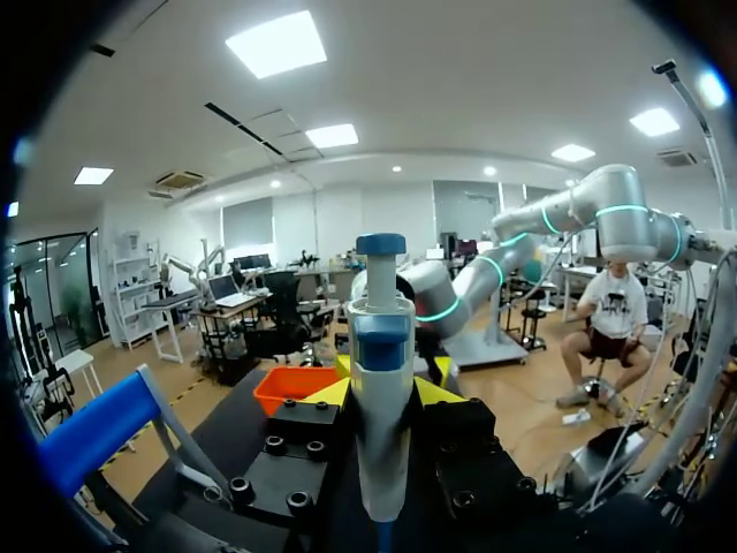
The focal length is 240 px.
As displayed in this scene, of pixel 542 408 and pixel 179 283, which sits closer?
pixel 542 408

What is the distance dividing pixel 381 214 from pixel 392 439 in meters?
5.261

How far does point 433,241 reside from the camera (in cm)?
522.4

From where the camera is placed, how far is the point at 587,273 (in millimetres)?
2177

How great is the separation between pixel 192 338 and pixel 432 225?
201.67 inches

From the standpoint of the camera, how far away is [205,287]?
91.01 inches

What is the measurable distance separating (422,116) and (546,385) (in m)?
3.015

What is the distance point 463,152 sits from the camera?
331.0 cm

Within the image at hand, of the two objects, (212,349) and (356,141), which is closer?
(212,349)

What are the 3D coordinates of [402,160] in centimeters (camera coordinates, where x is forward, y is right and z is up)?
(359.4, 36.2, 208.3)

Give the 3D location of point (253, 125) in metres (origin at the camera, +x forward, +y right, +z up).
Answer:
(1.968, -1.384, 1.792)

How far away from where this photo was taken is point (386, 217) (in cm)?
510.1

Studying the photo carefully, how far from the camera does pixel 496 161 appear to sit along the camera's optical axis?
3.388 m

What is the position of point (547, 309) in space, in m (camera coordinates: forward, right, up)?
(3.396, 2.798, -0.350)

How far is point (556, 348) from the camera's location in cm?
214.9

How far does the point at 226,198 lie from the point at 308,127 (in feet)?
10.779

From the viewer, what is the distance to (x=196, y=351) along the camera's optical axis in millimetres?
2503

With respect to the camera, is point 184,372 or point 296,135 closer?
point 184,372

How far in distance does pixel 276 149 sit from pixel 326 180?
1746mm

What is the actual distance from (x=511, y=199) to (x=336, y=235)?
13.966 feet

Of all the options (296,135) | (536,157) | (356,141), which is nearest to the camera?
(296,135)

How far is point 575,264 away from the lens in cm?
333.1

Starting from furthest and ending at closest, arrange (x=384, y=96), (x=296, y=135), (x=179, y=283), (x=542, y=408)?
(x=179, y=283) → (x=296, y=135) → (x=384, y=96) → (x=542, y=408)
